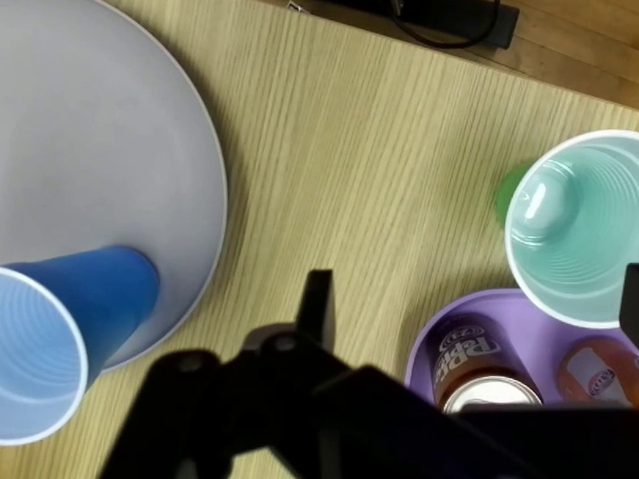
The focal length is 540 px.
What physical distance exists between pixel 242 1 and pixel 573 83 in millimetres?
922

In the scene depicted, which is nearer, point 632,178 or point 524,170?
point 632,178

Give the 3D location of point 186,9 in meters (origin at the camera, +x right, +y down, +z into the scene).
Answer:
(-0.086, -0.151, 0.363)

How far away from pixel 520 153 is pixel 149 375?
0.996 feet

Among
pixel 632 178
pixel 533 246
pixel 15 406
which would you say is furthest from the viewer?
pixel 533 246

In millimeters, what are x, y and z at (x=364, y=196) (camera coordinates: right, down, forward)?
(32, -29, 367)

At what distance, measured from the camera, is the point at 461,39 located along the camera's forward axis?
3.436ft

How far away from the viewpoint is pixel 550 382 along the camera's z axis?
1.212 ft

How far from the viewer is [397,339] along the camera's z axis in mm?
380

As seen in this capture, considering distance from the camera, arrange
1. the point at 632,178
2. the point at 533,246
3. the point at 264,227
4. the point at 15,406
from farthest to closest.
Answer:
the point at 264,227
the point at 533,246
the point at 15,406
the point at 632,178

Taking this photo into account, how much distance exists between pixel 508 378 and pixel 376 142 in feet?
0.57

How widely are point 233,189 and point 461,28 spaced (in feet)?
2.69

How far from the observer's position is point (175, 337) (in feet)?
1.31

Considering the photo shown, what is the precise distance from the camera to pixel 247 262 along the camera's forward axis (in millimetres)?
385

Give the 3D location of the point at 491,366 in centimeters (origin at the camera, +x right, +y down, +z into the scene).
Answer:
(9.2, 6.8, 28.0)

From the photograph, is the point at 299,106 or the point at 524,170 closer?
the point at 524,170

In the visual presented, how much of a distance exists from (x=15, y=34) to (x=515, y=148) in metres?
0.34

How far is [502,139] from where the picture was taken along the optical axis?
34.9cm

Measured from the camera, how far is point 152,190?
15.04 inches

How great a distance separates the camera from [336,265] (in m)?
0.38

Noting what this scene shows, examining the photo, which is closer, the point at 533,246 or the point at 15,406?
the point at 15,406

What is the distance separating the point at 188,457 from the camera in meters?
0.09

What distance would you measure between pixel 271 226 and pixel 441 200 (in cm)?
11.8
